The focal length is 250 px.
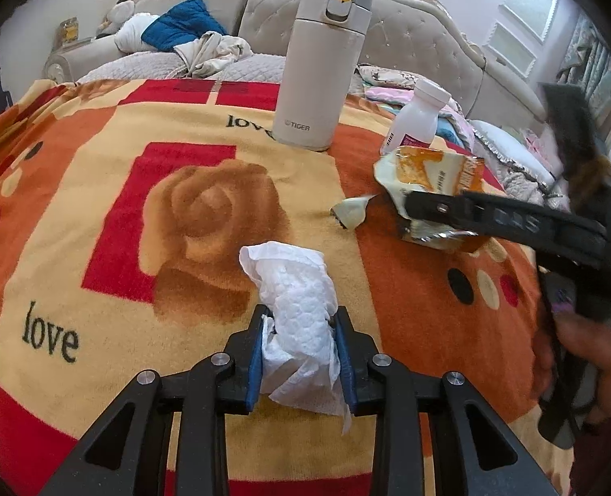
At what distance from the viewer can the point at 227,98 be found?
27.8 cm

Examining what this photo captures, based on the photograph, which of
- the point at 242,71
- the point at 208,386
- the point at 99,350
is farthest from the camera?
the point at 242,71

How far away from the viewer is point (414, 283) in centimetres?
16.1

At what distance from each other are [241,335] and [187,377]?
0.093ft

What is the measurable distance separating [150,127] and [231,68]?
0.814m

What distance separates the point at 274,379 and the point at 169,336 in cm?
5.7

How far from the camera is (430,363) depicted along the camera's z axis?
0.127 meters

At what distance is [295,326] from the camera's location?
9.5 cm

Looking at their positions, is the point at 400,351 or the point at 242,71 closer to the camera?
the point at 400,351

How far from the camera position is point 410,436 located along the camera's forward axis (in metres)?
0.045

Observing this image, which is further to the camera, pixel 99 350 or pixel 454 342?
pixel 454 342

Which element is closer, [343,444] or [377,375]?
[377,375]

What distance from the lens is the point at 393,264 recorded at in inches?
6.56

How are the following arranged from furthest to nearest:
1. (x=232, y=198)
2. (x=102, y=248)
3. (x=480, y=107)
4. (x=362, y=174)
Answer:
(x=480, y=107) > (x=362, y=174) > (x=232, y=198) > (x=102, y=248)

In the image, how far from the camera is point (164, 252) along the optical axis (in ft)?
0.428

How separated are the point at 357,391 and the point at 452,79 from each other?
166.7 centimetres

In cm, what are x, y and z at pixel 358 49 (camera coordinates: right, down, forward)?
(4.7, -17.1, 16.0)

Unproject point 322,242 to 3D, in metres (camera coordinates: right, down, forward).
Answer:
(0.011, -0.004, 0.163)

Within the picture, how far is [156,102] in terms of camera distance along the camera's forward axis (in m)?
0.237

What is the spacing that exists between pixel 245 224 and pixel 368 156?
166mm

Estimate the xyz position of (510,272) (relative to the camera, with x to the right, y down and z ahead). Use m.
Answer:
(0.217, 0.024, 0.198)

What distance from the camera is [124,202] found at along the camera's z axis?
14.3 cm

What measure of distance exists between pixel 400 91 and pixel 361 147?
0.765 m
